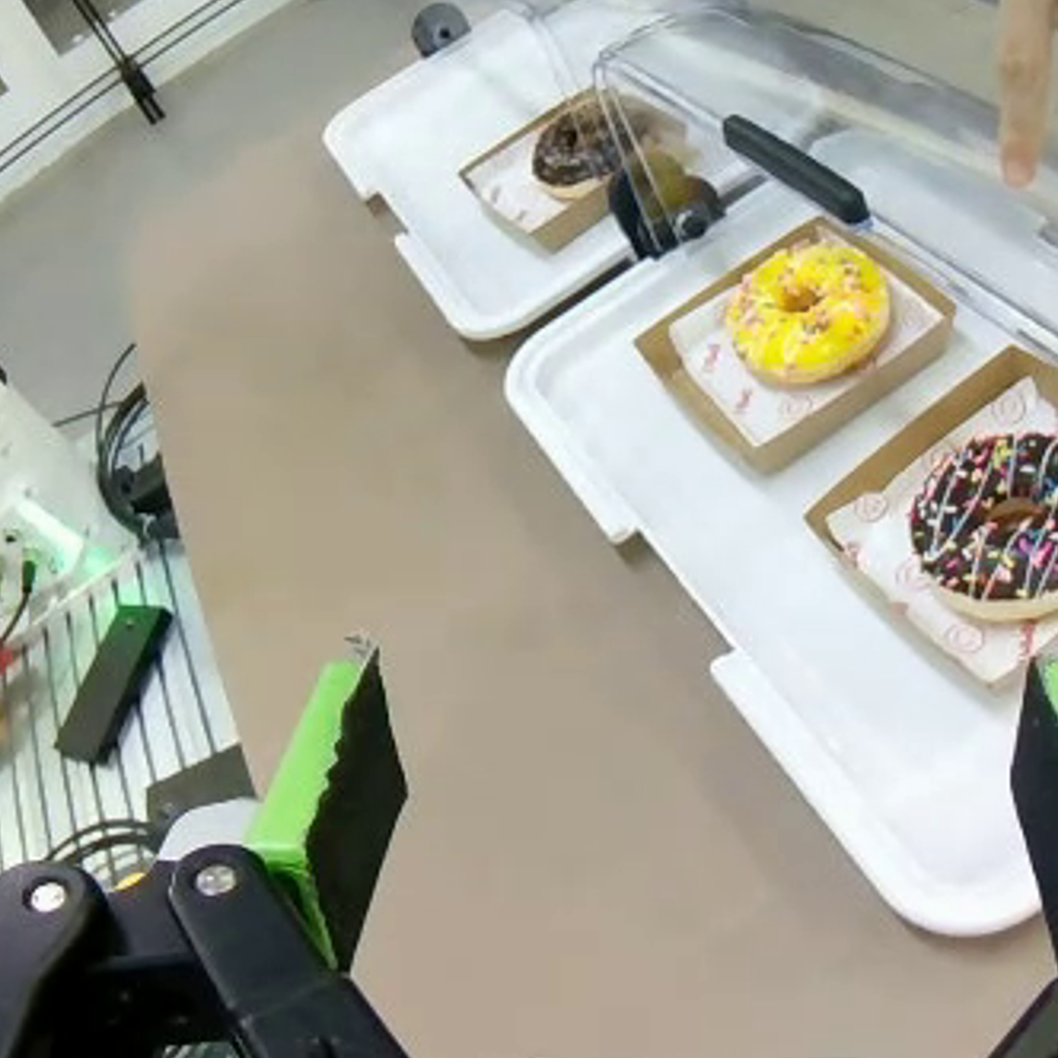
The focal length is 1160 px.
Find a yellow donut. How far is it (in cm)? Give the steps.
Pixel: (811, 313)
Opposite edges: (733, 341), (882, 285)
Size in pixels = √((882 − 733)² + (341 − 285)²) = 159 px
Physical size ≈ 8.9 cm
Distance from the camera = focal length × physical size ÷ size in pixels = 1160 × 8.9 ÷ 159 = 64.9 cm
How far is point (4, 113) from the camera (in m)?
3.758
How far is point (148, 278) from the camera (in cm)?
105.3
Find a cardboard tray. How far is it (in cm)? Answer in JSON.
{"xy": [654, 342], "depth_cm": 67.1}
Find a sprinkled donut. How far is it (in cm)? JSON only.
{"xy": [1014, 521], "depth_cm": 49.0}
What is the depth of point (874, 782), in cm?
46.2
